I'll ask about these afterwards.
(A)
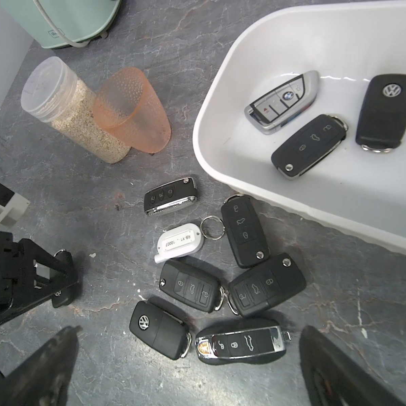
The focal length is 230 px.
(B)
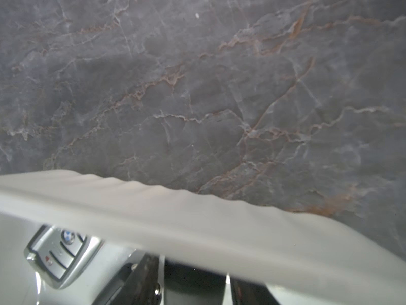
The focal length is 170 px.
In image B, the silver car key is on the left.
